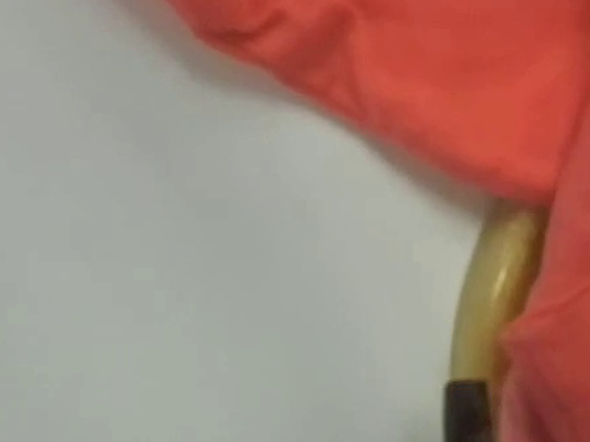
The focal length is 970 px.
How far off is the spot at (38, 70) from whoever took this picture, in cm?
Answer:
About 17.3 centimeters.
Measure the straight-line distance from the spot at (569, 160) to the spot at (38, 70). Use cm.
Answer:
~9.1 centimeters
Straight-line distance, the spot at (269, 133) to the spot at (230, 330), in cm?
Answer:
roughly 4.0 centimeters
am i right that the spot at (555, 265) is further from camera than the spot at (230, 330)
Write 1 for yes and 0 for no.
Answer:
0
Range to the spot at (284, 414), in cm?
Answer:
I'd estimate 19.9 centimeters.
Based on this photo, what's the distance between the spot at (555, 265) and the spot at (354, 209), in cm?
Answer:
About 4.1 centimeters apart.
